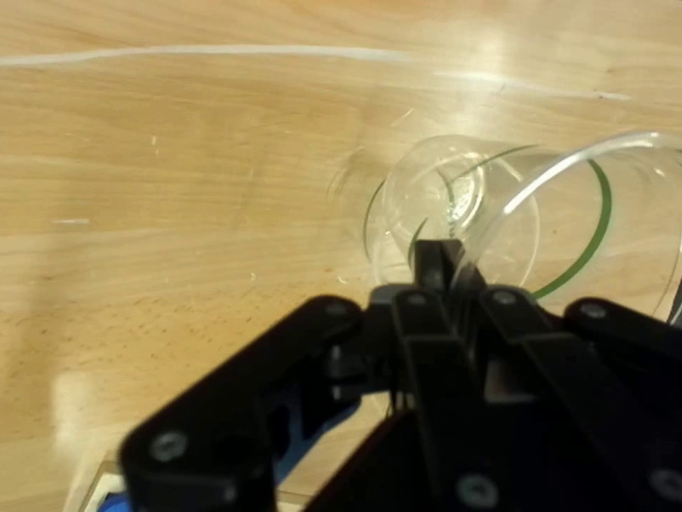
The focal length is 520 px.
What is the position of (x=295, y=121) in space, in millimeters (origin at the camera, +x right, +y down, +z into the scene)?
(-30, -87, 339)

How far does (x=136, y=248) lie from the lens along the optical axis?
326 millimetres

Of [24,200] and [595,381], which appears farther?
[24,200]

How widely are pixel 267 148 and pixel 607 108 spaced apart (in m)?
0.278

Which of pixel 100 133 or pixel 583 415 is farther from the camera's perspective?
pixel 100 133

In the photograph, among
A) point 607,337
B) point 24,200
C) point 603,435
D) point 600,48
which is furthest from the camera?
point 600,48

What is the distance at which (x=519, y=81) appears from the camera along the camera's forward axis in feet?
1.255

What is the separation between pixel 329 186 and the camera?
1.174 feet

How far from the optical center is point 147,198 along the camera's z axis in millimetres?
322

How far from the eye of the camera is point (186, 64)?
1.023 ft

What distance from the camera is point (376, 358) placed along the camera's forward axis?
117 millimetres

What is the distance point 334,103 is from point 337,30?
44 mm

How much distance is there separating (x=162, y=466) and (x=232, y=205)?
0.272 metres

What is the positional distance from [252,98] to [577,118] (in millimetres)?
255

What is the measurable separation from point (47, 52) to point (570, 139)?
1.196 ft

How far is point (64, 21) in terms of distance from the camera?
0.949 feet

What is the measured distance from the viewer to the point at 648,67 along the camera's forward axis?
41.7 centimetres

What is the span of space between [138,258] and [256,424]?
0.874 ft

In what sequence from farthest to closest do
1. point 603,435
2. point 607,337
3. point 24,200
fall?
point 24,200 → point 607,337 → point 603,435

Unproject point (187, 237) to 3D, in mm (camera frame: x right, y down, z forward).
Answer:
(-98, -12, 335)

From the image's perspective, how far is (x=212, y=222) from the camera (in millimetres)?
338

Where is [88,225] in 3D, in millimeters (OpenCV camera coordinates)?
(-150, -18, 315)

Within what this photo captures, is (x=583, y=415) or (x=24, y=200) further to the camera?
(x=24, y=200)
